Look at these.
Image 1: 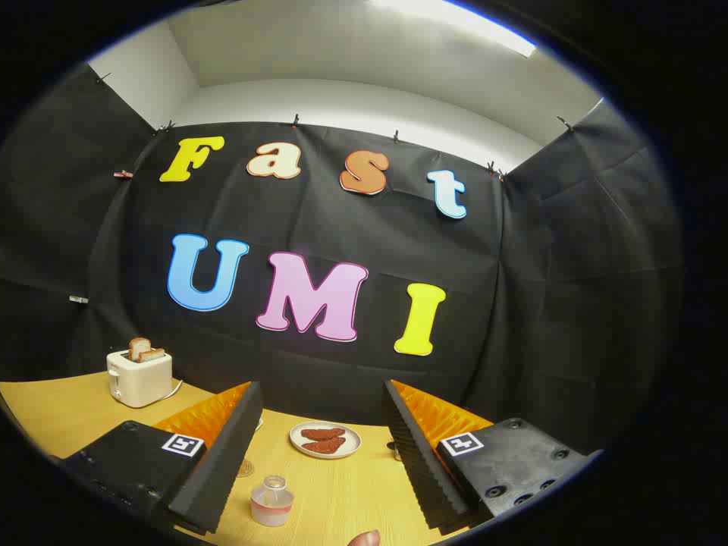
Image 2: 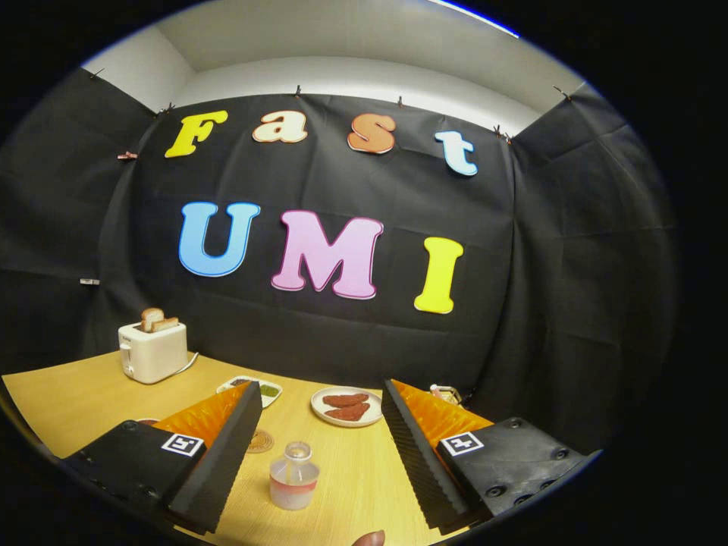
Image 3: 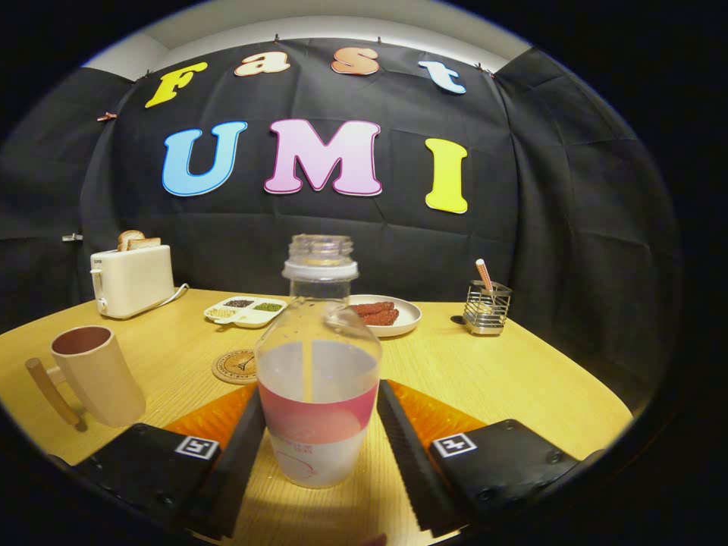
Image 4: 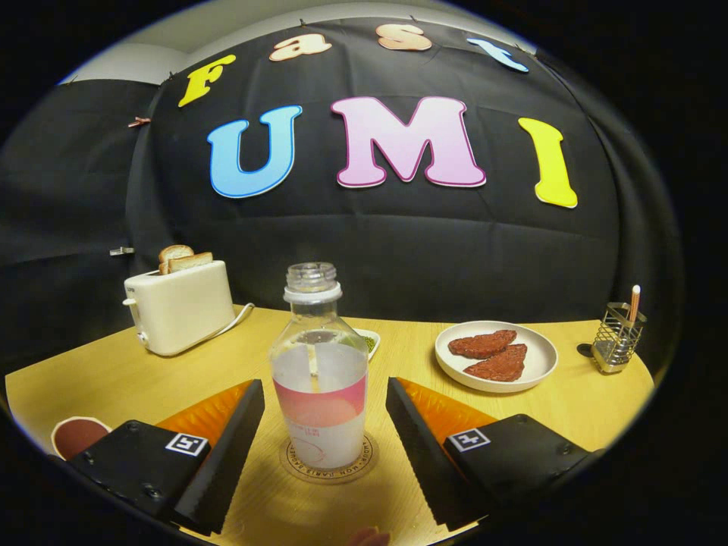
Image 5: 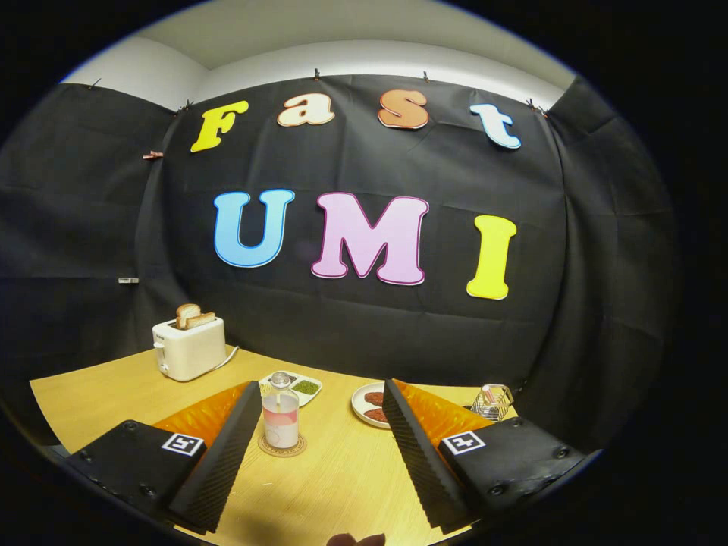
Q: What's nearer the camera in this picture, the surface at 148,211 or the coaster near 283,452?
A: coaster near 283,452
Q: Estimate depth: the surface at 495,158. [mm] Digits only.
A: 690
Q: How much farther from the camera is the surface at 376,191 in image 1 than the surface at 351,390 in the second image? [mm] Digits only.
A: 320
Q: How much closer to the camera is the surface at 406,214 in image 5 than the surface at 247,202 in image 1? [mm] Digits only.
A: 122
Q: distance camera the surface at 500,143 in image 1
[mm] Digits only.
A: 1191
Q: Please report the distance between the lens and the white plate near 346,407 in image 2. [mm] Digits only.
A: 530
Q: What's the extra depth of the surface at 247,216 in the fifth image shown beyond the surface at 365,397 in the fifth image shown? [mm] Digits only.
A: 244
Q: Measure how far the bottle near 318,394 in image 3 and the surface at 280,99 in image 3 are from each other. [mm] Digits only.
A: 917
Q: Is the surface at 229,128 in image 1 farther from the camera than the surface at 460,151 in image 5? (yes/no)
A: yes
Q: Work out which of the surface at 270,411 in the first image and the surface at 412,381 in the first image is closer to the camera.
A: surface at 270,411 in the first image
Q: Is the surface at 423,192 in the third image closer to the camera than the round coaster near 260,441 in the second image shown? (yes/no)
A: no
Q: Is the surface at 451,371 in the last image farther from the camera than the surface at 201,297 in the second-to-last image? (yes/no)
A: yes
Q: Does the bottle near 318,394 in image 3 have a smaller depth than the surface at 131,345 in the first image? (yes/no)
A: yes
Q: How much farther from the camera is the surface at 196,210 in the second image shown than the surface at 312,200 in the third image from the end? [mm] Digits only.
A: 100
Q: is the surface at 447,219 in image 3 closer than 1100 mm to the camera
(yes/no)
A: yes
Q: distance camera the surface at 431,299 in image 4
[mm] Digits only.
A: 536
